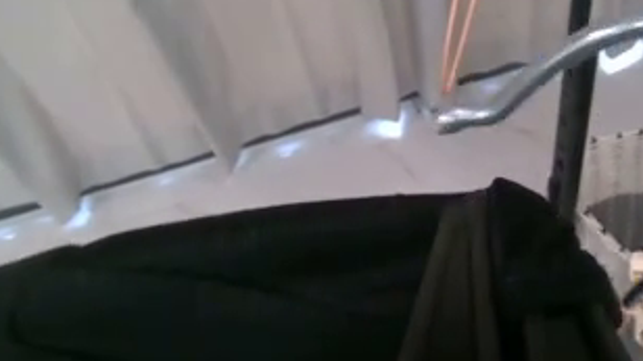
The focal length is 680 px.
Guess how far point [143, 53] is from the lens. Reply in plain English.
Point [143, 53] sits about 4.3 ft away.

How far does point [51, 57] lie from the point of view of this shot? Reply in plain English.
The depth is 4.2 ft.

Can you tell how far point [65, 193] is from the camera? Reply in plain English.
Roughly 5.2 ft.

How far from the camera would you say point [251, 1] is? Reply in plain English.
The depth is 4.2 ft.

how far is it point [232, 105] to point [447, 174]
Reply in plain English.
~1.7 ft

